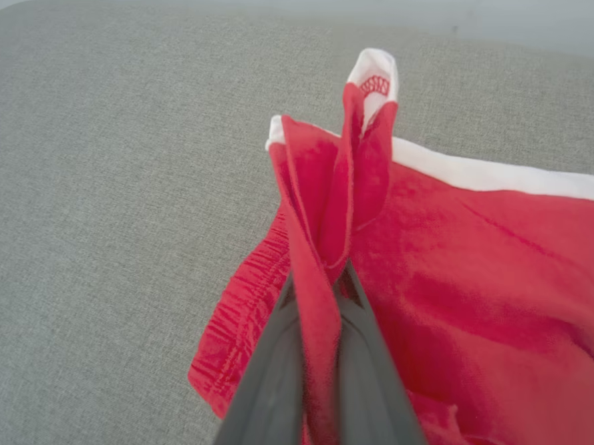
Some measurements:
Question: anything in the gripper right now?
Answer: Yes, it's pinching a fold of red fabric with white trim between its grey fingers.

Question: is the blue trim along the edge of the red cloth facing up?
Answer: The trim on the red cloth is white, not blue.

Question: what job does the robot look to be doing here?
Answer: Picking up or folding clothing

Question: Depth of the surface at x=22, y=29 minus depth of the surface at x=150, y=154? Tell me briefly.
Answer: By about 14.9 cm.

